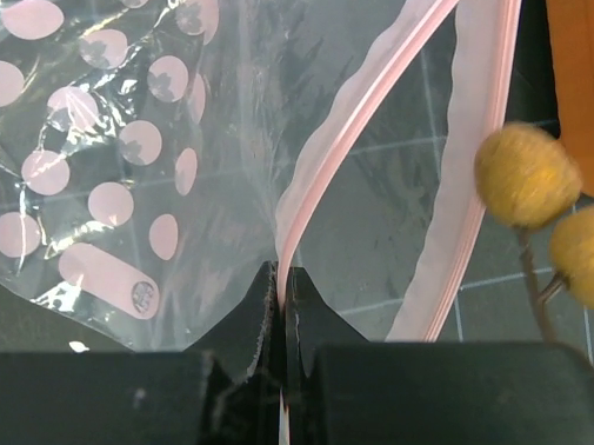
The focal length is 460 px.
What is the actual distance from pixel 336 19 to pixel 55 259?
0.789ft

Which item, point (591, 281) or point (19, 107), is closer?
point (591, 281)

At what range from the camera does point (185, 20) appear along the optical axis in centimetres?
28.9

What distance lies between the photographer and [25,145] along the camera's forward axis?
0.28 metres

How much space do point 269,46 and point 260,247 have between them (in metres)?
0.13

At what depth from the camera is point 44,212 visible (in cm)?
28.4

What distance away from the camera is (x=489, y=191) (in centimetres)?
10.7

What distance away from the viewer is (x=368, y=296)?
0.32 meters

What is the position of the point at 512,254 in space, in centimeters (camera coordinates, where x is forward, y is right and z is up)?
(33.9, 15.8, -2.4)

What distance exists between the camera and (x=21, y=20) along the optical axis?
263mm

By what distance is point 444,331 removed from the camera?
0.33 metres

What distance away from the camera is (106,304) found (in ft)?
0.96

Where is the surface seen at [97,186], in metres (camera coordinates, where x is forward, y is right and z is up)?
(0.290, -0.126, 0.023)

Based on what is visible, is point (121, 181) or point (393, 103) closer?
point (121, 181)

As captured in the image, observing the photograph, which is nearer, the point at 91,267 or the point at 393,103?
the point at 91,267

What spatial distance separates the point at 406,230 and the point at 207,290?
5.60 inches

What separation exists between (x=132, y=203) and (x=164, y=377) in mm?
281
